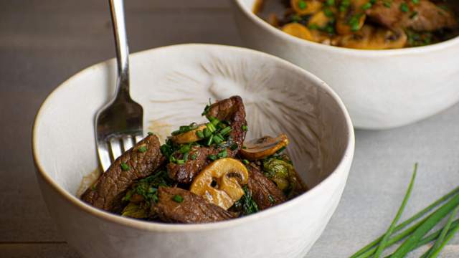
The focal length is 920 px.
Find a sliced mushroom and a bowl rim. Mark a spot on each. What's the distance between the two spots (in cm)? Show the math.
Sliced mushroom: pixel (373, 39), depth ≈ 55.5 cm
Bowl rim: pixel (192, 227), depth ≈ 38.6 cm
Offset in the image plane ≈ 14.0 cm
Depth offset = 55.5 - 38.6 = 16.9 cm
Total distance = sqrt(offset in the image plane^2 + depth offset^2) = sqrt(14.0^2 + 16.9^2) = 21.9 cm
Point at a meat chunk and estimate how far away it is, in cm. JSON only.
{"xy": [201, 153], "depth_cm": 44.8}
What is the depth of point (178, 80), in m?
0.52
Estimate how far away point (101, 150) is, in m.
0.50
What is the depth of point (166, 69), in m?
0.52
